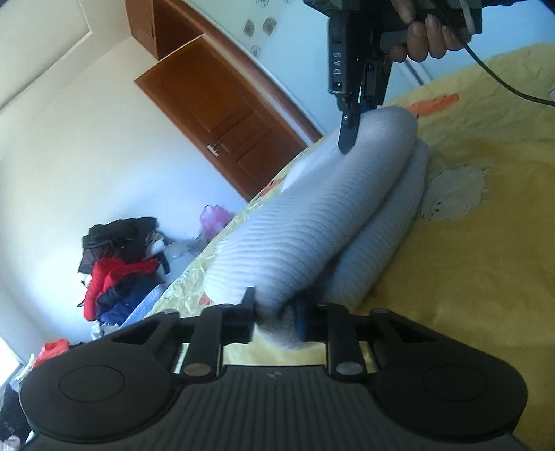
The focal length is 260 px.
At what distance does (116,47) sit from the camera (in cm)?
189.1

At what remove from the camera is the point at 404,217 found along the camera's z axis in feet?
0.541

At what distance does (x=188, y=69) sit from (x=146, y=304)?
241.6 cm

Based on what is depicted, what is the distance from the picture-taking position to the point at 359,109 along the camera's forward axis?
0.661 ft

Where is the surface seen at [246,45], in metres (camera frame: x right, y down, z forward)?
(-0.158, -1.084, 1.226)

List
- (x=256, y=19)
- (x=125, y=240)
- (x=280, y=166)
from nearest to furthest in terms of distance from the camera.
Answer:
(x=256, y=19)
(x=125, y=240)
(x=280, y=166)

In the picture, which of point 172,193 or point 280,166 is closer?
point 172,193

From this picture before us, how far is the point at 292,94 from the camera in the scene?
4.506ft

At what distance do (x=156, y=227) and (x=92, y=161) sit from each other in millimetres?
940

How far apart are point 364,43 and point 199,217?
7.621 feet

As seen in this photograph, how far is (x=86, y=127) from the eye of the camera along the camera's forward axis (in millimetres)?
1906

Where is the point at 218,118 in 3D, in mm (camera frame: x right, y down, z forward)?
(-540, -1107, 2355)

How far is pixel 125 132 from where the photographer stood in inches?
81.60

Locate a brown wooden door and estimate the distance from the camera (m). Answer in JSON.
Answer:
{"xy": [222, 115], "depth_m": 2.363}

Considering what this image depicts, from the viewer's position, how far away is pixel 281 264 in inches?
4.84

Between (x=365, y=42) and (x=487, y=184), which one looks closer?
(x=487, y=184)

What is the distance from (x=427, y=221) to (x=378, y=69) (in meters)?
0.161

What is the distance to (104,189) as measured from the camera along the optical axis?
6.694 ft
